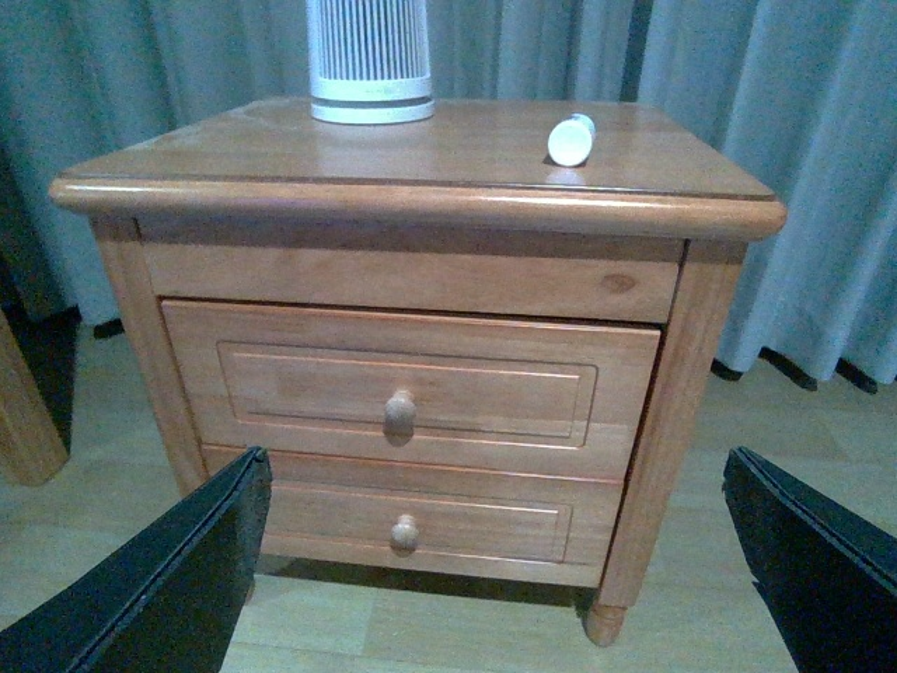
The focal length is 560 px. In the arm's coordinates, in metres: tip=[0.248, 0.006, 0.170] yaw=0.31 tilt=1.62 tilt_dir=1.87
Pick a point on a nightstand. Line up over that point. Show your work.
Nightstand: at (421, 196)
Going straight down, the gripper lands: below the picture
Offset right in the picture ≈ -0.025 m
Offset up in the picture ≈ 0.270 m
Picture right, in the arm's axes = (cos(yaw), sin(yaw)) = (cos(0.31), sin(0.31)) = (0.952, 0.305)
Picture up, in the arm's axes = (-sin(yaw), cos(yaw)) = (-0.305, 0.952)
Move = offset right × picture right + offset up × picture up = -0.025 × (0.952, 0.305) + 0.270 × (-0.305, 0.952) = (-0.106, 0.249) m
Target = tip + move = (0.248, 0.006) + (-0.106, 0.249) = (0.142, 0.255) m
Length of the move = √((-0.106)² + 0.249²) = 0.271 m
Lined up to begin with (within 0.02 m)? 0.271 ≥ 0.02, so no
